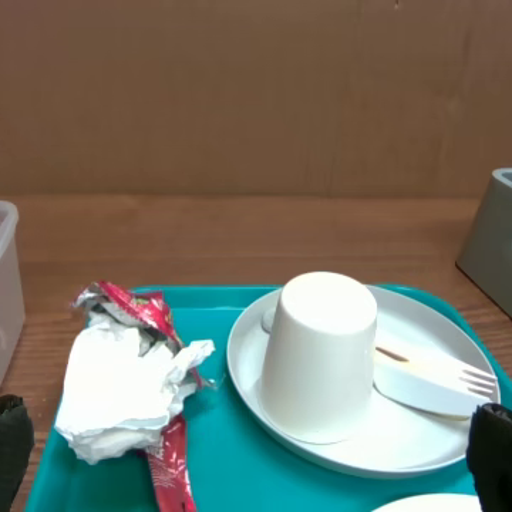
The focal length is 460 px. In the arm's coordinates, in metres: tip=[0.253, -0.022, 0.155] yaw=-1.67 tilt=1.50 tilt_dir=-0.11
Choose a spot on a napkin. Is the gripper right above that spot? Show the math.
Napkin: pixel (125, 391)
Going straight down, the gripper lands: below the picture
Error right in the picture: about -0.058 m
Error up in the picture: about 0.110 m
Picture right, in the arm's axes = (cos(yaw), sin(yaw)) = (cos(-1.67), sin(-1.67)) = (-0.099, -0.995)
Picture up, in the arm's axes = (-sin(yaw), cos(yaw)) = (0.995, -0.099)
Move = error right * picture right + error up * picture up = -0.058 * (-0.099, -0.995) + 0.110 * (0.995, -0.099) = (0.115, 0.047) m
Target = tip + move = (0.253, -0.022) + (0.115, 0.047) = (0.368, 0.025) m
Length of the move = sqrt(0.115^2 + 0.047^2) = 0.124 m
Lined up (within 0.02 m)? 0.124 >= 0.02, so no
